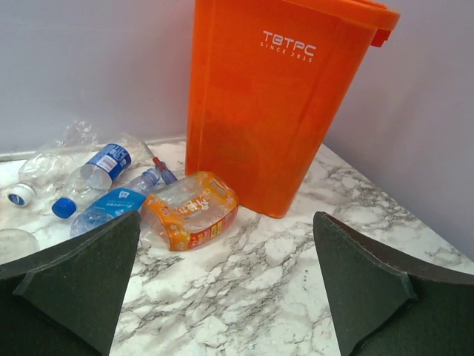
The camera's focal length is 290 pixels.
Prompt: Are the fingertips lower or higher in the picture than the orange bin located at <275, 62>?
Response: In the picture, the fingertips appear lower than the orange bin located at <275, 62>.

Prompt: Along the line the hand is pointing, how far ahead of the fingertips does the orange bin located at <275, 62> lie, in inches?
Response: About 12.2 inches, forward only.

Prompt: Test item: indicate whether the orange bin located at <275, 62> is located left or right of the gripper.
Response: The orange bin located at <275, 62>? right.

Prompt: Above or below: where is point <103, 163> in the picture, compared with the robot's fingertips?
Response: Point <103, 163> appears above the robot's fingertips in the picture.

